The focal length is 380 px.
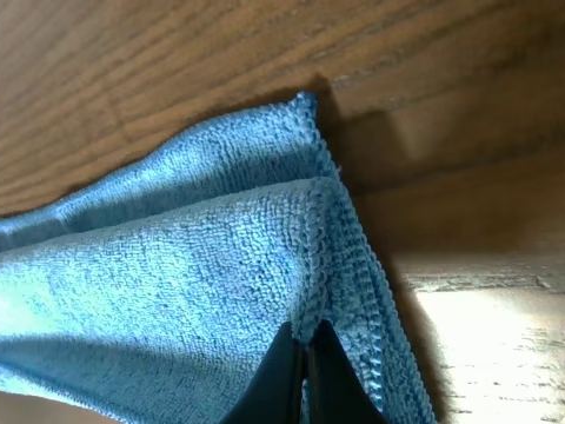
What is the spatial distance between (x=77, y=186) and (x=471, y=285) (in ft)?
0.538

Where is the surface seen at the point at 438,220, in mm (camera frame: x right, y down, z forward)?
(39, 2, 93)

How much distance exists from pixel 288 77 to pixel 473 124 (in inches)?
1.88

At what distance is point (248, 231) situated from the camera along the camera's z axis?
10.4 centimetres

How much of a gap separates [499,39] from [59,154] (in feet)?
0.572

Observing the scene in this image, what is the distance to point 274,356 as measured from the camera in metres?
0.077

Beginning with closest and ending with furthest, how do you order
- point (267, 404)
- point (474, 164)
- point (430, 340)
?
point (267, 404)
point (474, 164)
point (430, 340)

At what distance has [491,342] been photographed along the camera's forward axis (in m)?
0.096

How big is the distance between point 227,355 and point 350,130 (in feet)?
0.288

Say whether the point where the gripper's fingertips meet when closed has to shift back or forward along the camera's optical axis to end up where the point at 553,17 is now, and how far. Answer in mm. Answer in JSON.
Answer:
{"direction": "back", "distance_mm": 27}

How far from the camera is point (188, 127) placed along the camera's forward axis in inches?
5.01

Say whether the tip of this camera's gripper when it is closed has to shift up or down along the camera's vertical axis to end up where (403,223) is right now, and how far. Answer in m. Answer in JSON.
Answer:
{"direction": "up", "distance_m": 0.031}

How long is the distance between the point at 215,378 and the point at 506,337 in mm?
97

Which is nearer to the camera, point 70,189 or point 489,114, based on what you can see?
point 489,114

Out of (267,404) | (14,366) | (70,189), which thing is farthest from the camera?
(14,366)

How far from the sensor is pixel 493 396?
0.101m

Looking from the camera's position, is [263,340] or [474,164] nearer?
[474,164]

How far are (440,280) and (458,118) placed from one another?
0.042 meters

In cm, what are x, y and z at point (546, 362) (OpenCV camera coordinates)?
(6.5, 3.7, 9.0)

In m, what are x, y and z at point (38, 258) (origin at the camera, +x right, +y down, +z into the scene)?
(-0.108, 0.021, 0.174)

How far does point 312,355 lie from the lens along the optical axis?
0.258 feet

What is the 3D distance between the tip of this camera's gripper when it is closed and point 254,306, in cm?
2.5

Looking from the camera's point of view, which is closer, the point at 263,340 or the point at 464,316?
the point at 464,316

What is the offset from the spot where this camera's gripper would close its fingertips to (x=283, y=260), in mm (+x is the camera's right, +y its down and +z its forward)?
(-4, -22, 6)

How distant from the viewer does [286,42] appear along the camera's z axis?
0.098 meters

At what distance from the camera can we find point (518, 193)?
81 mm

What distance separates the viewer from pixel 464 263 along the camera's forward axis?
9.3 centimetres
